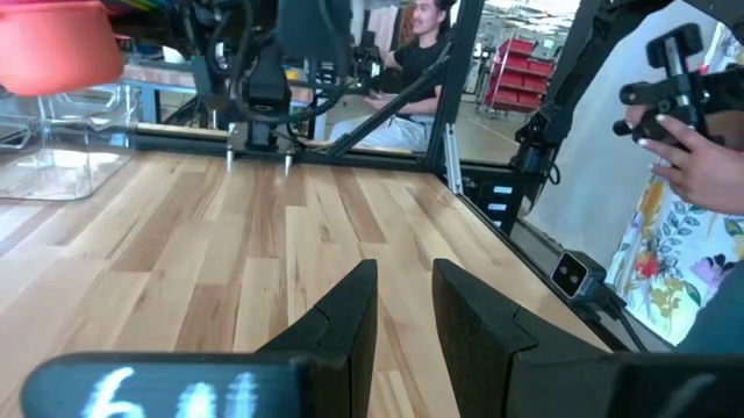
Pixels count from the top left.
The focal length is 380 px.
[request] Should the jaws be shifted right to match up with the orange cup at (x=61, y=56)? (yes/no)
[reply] no
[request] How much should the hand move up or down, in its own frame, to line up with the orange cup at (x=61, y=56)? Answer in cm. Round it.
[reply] up 7 centimeters
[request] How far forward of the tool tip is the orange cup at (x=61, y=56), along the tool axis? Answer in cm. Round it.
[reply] roughly 19 centimeters
